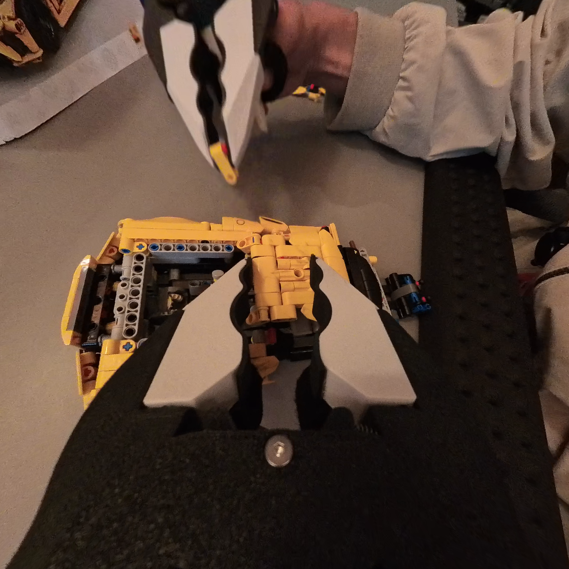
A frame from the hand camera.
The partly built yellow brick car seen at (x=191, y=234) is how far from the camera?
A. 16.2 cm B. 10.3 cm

A

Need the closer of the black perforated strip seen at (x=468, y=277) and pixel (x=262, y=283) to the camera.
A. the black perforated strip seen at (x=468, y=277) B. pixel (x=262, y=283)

B

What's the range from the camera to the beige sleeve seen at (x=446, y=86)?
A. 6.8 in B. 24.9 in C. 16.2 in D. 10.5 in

D

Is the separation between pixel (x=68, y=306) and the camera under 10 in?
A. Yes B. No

A

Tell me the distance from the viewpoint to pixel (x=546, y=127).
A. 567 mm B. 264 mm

B

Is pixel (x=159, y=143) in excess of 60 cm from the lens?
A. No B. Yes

A

